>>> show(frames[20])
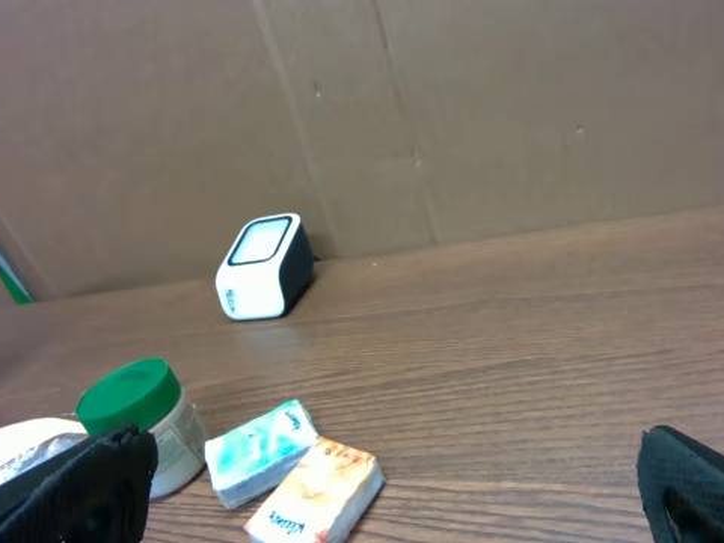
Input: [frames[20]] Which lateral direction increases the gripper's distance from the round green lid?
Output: right
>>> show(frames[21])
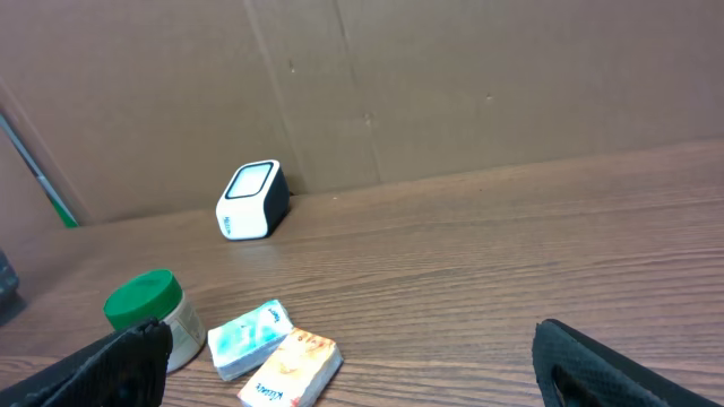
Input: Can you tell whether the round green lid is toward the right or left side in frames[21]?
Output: left
